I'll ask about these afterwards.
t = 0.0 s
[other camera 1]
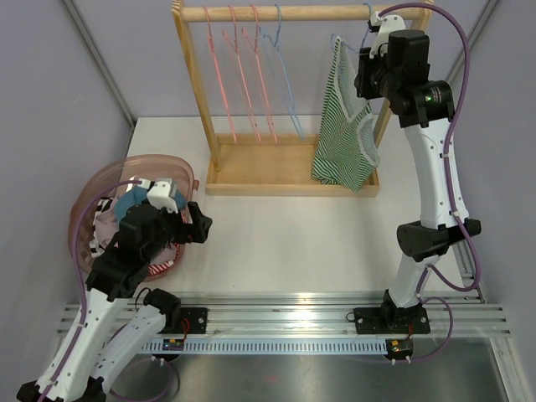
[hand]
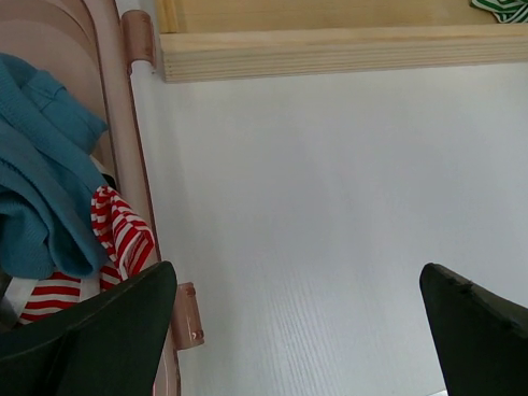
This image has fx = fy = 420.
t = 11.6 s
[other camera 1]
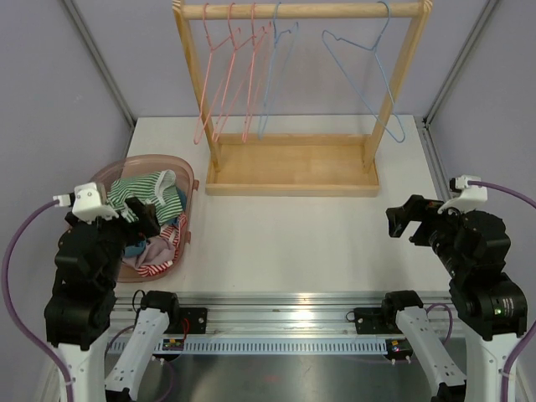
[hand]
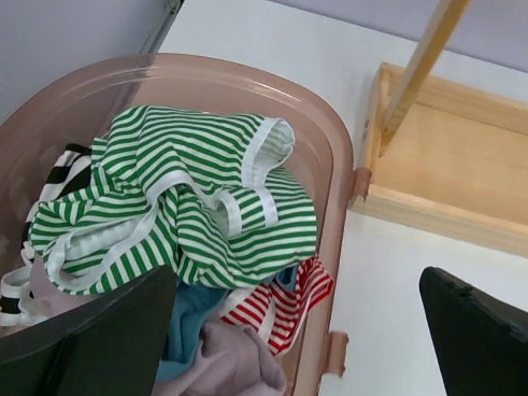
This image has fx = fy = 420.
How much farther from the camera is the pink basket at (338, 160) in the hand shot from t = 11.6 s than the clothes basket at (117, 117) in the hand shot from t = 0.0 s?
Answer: 20.0 cm
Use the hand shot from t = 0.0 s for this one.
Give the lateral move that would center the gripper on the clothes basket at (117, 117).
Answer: 12.2 cm to the left
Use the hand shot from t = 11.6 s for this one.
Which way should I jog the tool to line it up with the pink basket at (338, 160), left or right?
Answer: right
